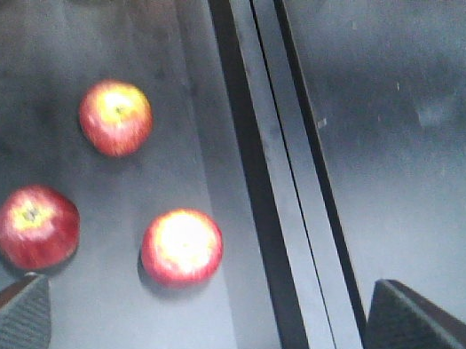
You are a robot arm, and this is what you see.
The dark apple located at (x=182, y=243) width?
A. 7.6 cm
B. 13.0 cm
A.
